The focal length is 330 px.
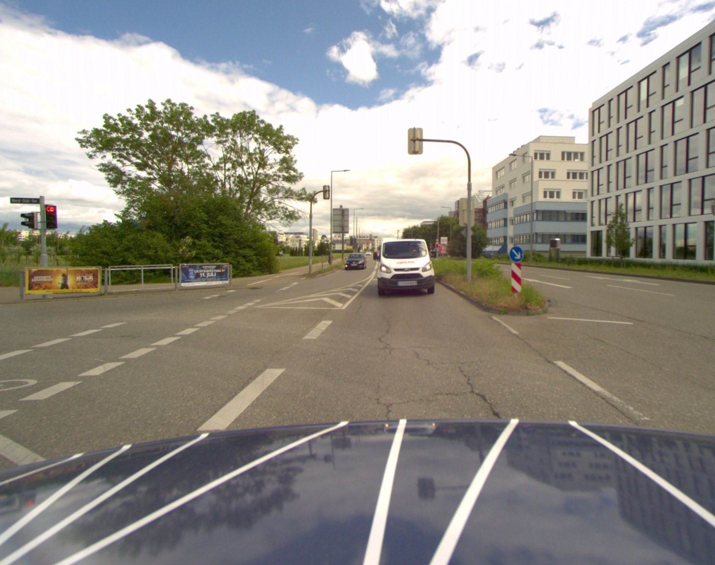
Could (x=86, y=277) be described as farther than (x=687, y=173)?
No

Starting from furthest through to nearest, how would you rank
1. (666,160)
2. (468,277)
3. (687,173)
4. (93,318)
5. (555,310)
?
(666,160), (687,173), (468,277), (93,318), (555,310)

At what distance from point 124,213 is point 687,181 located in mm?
39437

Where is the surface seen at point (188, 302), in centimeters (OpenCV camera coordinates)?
(-561, 62, 1233)

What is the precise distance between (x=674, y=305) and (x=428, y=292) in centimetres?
718

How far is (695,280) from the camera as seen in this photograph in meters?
11.5

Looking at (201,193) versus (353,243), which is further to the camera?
(353,243)

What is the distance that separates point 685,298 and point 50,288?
2048cm

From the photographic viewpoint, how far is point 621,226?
81.9 ft

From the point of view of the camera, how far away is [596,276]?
16.4 m

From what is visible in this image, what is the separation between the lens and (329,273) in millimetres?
24144

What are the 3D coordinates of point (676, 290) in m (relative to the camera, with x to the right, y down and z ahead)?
(11.33, 0.33, 10.27)

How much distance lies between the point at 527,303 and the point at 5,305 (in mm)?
16018

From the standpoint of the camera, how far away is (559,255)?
4060 centimetres

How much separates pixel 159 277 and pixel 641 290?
23.0m

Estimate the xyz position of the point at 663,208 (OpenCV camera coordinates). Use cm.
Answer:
(2707, -643, 2514)

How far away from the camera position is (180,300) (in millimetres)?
12896

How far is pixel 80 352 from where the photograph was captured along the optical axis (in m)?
6.71

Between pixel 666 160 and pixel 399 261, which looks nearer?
pixel 399 261

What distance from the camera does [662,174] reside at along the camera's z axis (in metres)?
24.9

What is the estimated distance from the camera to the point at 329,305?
10.7m

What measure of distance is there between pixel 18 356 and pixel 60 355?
0.74 m

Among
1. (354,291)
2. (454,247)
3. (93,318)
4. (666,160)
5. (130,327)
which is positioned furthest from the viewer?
(454,247)
